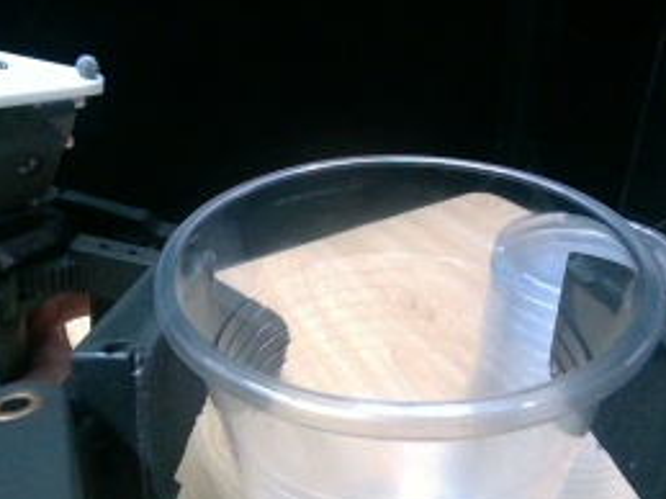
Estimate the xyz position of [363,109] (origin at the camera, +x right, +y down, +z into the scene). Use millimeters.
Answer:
(63, -285, 1152)

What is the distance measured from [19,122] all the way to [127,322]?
0.127 meters

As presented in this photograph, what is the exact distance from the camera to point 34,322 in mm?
203

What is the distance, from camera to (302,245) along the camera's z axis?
0.428 ft

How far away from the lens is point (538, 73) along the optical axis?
1343 millimetres

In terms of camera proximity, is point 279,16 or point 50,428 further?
point 279,16

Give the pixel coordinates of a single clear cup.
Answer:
(405,474)

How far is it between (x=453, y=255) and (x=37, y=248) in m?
0.138

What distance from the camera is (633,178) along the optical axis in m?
1.320

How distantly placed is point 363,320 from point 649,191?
1.390 meters

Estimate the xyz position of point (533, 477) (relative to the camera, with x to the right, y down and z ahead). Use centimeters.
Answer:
(2.5, 2.8, 6.8)

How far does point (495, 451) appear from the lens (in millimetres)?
62

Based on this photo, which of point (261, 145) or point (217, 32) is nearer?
point (217, 32)

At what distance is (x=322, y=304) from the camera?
0.138 meters

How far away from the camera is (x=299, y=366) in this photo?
0.429ft

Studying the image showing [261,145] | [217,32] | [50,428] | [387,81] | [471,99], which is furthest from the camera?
[471,99]

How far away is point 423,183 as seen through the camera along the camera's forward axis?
133 millimetres

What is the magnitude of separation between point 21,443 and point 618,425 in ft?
0.264
